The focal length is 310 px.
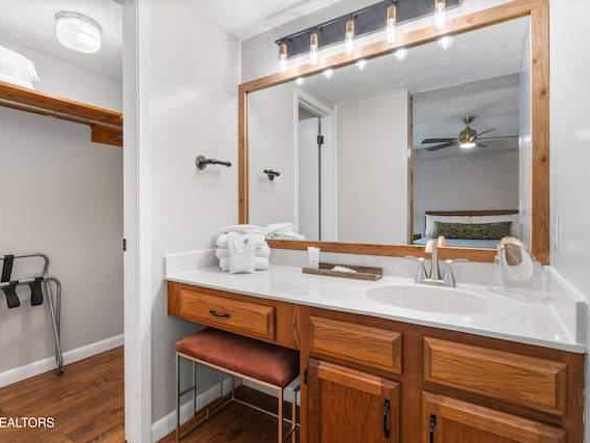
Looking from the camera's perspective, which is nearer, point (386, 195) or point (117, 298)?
point (386, 195)

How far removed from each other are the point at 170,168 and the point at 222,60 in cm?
82

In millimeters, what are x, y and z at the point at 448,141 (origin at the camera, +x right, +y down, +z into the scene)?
(709, -370, 1437)

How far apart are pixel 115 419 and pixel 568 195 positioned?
7.42 feet

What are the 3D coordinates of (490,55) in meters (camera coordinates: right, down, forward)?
(0.85, -0.72, 1.34)

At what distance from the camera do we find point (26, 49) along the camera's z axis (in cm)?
206

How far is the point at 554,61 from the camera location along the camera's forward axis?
110 cm

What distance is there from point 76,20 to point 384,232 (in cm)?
206

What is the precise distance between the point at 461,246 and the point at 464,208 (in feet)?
0.57

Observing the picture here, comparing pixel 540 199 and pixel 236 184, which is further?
pixel 236 184

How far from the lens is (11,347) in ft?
6.69

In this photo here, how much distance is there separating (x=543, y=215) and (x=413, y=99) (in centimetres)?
77

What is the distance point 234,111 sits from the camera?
2018 millimetres

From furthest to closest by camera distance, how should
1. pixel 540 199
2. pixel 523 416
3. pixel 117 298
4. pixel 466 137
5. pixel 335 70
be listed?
pixel 117 298
pixel 335 70
pixel 466 137
pixel 540 199
pixel 523 416

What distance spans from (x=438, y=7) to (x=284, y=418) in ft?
7.24

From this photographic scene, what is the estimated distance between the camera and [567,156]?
90 cm

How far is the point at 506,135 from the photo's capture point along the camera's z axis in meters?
1.32

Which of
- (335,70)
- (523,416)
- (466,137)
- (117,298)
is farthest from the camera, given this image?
(117,298)

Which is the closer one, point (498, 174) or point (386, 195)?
point (498, 174)

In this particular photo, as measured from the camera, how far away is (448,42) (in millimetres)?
1405

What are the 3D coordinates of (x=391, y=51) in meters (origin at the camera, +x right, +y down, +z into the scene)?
(0.47, -0.84, 1.53)

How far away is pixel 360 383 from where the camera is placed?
1060 mm

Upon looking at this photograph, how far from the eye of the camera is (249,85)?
1994mm
